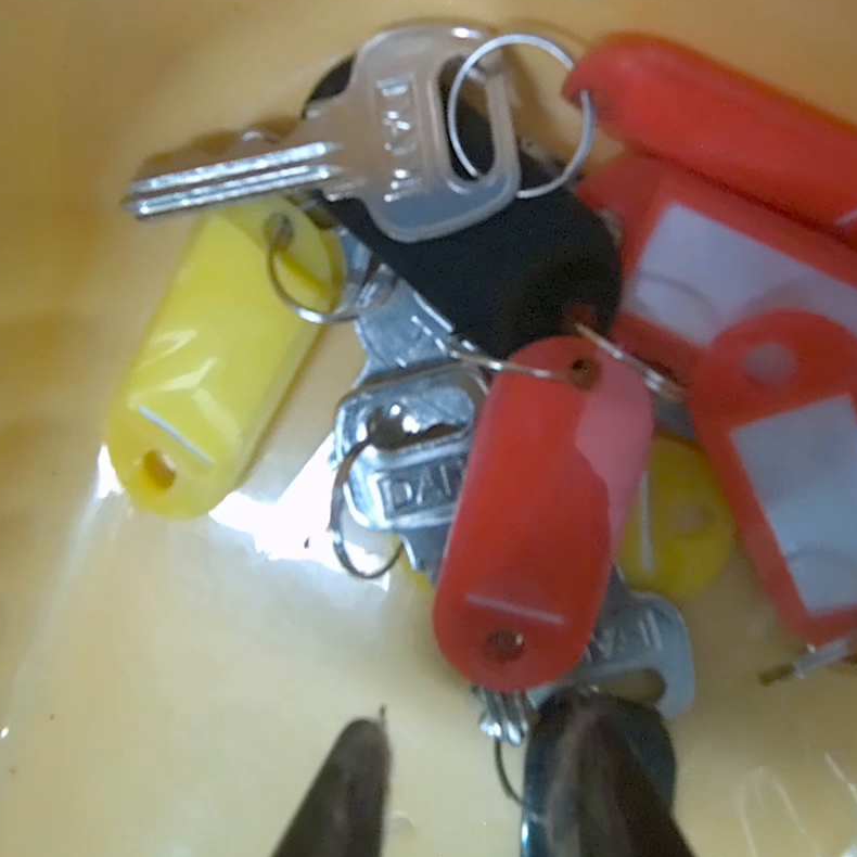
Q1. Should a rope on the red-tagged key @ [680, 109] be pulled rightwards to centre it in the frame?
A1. No.

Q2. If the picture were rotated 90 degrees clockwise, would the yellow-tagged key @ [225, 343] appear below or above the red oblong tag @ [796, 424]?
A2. Above.

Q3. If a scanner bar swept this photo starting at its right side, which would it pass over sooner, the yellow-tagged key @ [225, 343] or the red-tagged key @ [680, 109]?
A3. The red-tagged key.

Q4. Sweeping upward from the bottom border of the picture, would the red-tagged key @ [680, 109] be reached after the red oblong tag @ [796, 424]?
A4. Yes.

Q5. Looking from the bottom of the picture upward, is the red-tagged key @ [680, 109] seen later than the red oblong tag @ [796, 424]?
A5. Yes.

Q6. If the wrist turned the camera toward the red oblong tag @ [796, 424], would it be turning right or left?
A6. Right.

